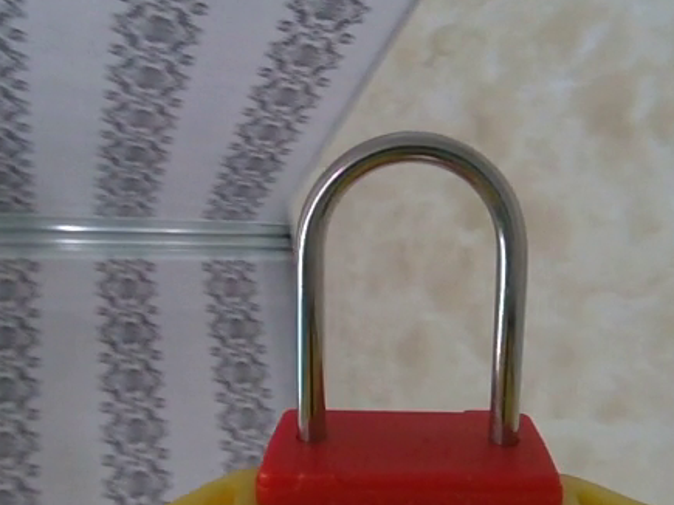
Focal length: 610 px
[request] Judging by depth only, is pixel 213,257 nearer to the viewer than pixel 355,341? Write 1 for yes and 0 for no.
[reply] 0
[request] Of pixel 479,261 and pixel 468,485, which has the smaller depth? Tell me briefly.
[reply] Pixel 468,485 is nearer.
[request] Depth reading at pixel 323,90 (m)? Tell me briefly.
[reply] Its depth is about 0.629 metres.
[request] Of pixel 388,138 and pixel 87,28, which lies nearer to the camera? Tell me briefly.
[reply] The nearer one is pixel 388,138.
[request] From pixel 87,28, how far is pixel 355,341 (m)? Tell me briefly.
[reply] ~0.377 metres
